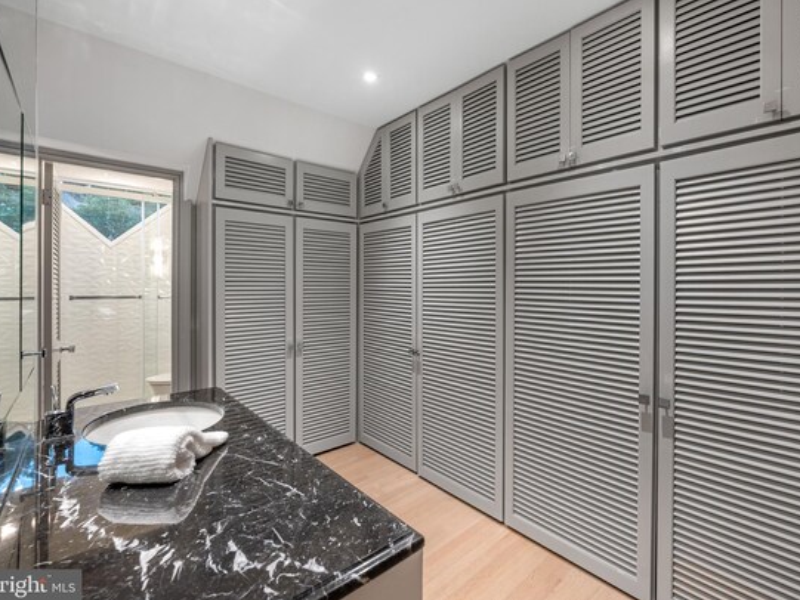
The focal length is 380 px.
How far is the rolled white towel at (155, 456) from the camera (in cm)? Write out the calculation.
Opposite edges: (105, 446), (226, 442)
Physical size: about 29.0 cm
Apparent size = sqrt((226 - 105)^2 + (446 - 442)^2) = 121 px
Depth = focal length * physical size / apparent size = 380 * 29.0 / 121 = 91.1 cm
